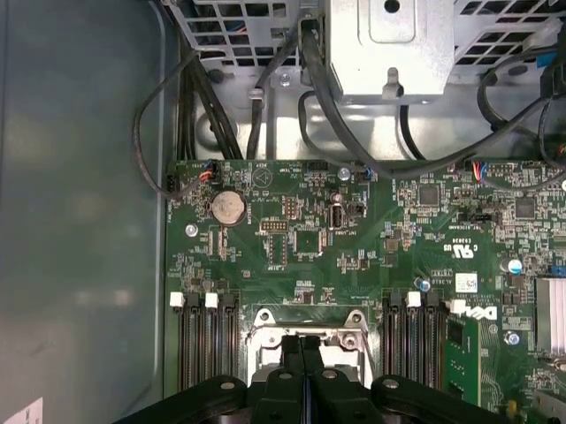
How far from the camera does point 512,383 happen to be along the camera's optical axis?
207 millimetres

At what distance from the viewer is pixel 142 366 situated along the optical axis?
19.3 centimetres

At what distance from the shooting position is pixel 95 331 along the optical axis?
5.83 inches

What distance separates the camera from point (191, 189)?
0.673ft

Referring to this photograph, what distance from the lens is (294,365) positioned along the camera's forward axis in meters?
0.125

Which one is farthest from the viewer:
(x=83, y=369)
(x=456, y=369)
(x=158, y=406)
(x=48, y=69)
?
(x=456, y=369)

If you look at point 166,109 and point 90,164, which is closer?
point 90,164

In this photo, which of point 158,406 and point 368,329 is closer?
point 158,406

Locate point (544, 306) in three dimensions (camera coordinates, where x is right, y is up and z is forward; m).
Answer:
(0.152, -0.053, 0.201)

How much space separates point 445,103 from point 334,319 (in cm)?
15.7

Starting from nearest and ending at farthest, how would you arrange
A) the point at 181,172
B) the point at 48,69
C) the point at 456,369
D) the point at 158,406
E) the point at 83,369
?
the point at 158,406, the point at 48,69, the point at 83,369, the point at 456,369, the point at 181,172

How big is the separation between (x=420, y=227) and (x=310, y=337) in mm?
105

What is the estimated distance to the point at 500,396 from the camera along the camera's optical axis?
207 mm

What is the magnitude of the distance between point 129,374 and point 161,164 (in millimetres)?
119

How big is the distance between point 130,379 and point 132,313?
34mm

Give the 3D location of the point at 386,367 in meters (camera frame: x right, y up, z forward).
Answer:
(0.063, -0.091, 0.209)

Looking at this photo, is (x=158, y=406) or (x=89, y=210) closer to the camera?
(x=158, y=406)

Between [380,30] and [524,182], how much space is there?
0.144 meters

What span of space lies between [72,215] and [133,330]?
0.079 m

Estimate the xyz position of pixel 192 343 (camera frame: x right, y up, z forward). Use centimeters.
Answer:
(-5.4, -7.8, 21.4)

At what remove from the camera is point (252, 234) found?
0.714 ft

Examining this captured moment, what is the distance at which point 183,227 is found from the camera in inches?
8.64

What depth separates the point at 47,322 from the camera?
0.389 feet
